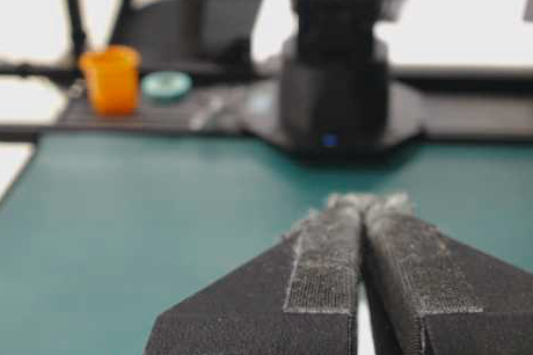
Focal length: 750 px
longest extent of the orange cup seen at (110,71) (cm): 7
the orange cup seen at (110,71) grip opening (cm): 5
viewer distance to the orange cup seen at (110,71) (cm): 79
